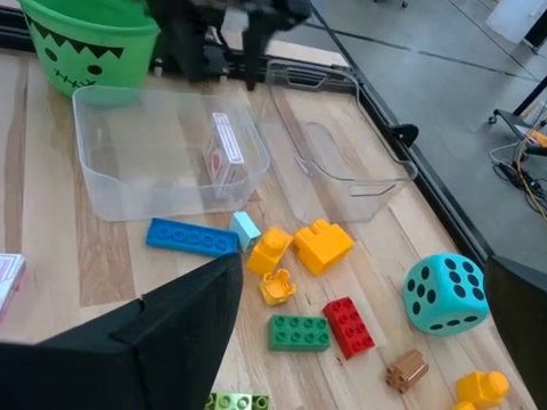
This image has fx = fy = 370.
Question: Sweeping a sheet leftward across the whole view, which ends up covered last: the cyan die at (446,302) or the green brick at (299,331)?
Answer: The green brick

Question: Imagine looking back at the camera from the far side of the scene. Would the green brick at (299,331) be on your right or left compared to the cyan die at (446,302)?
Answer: Right

